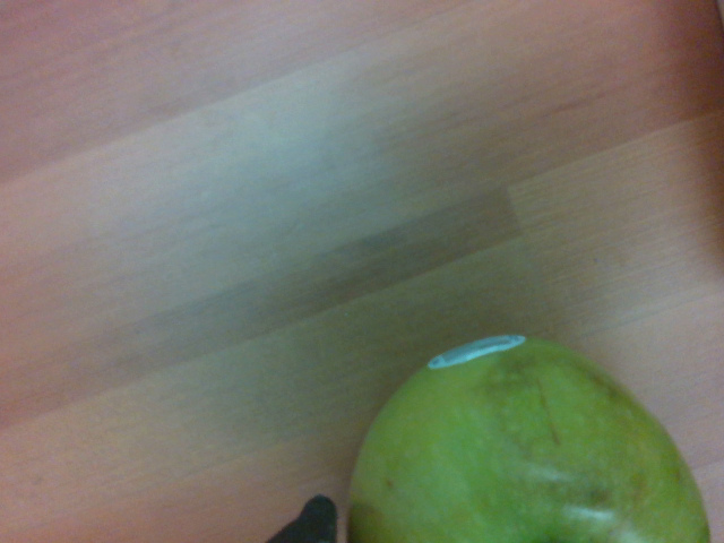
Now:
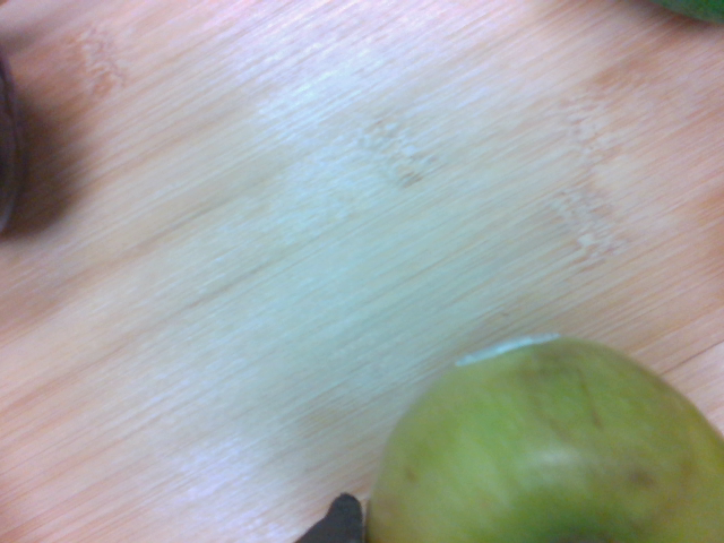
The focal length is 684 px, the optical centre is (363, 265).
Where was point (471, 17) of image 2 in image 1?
out of view
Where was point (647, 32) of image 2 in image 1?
out of view
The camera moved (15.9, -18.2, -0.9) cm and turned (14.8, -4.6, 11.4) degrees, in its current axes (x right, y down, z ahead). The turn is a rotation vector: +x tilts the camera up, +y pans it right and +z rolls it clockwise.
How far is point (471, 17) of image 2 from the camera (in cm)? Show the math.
In image 1: out of view, so can't triangulate
Estimated depth ≈ 16.9 cm
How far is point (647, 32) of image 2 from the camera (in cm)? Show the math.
In image 1: out of view, so can't triangulate
Estimated depth ≈ 16.6 cm
